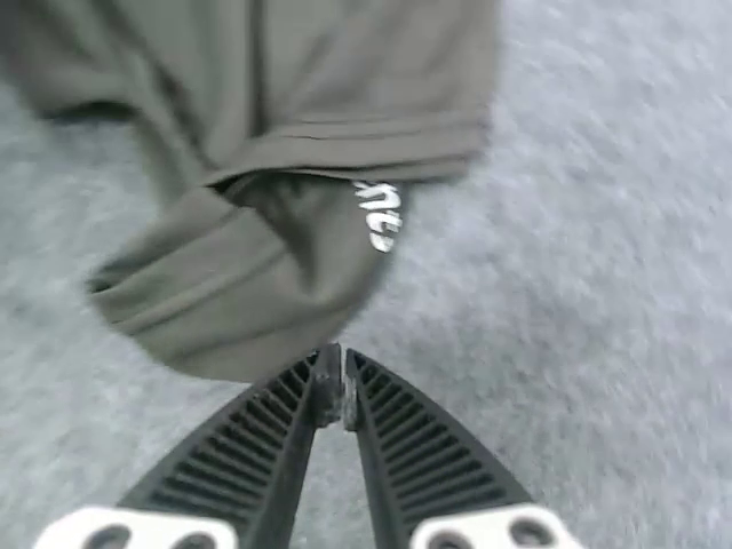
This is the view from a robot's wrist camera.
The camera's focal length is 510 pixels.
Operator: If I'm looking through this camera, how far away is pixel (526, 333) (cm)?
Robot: 23.0cm
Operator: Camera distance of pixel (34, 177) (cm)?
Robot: 19.4cm
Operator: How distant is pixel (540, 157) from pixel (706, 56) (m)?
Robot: 0.135m
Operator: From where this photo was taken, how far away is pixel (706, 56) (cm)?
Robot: 29.5cm
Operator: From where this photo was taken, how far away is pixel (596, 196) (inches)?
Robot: 10.0in
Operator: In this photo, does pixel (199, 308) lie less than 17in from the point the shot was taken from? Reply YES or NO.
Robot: YES
